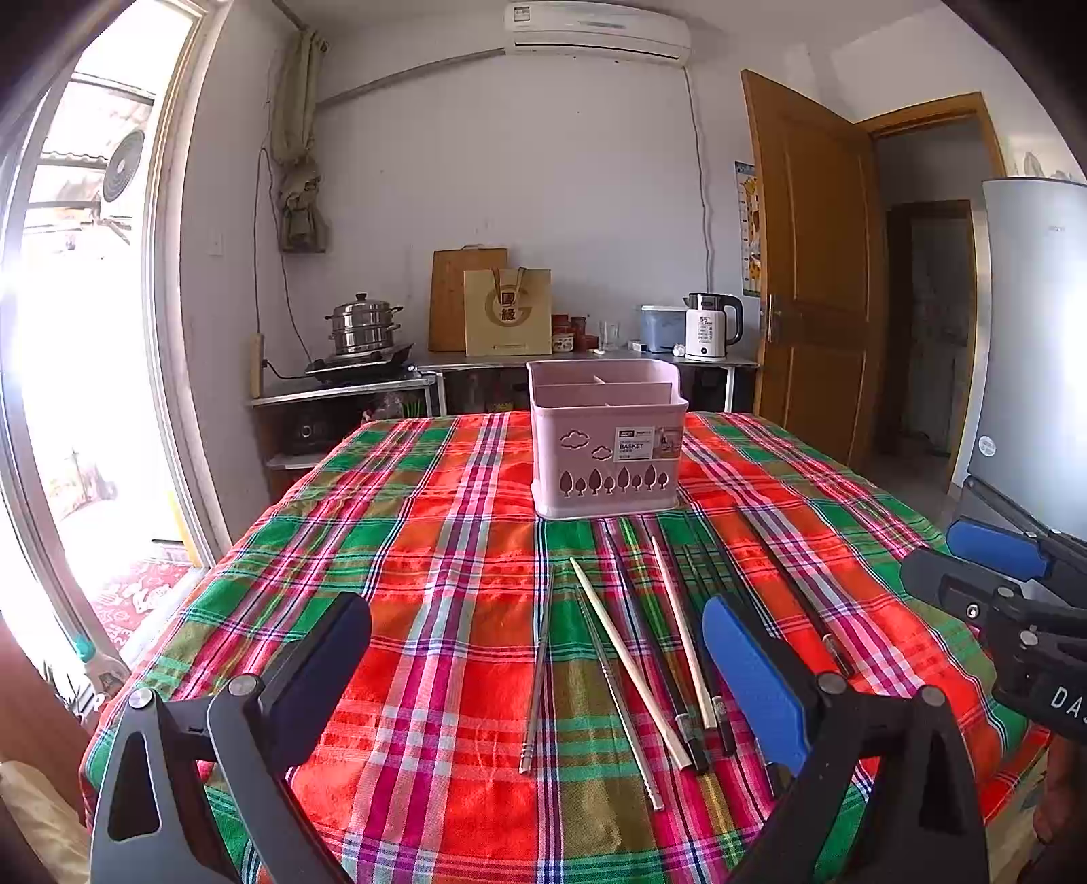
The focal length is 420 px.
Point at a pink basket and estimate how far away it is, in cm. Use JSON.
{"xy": [605, 419], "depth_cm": 37.2}
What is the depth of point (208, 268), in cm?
91.8
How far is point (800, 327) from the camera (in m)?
1.298
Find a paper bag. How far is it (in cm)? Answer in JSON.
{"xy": [507, 305], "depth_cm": 139.7}
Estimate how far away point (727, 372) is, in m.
1.351
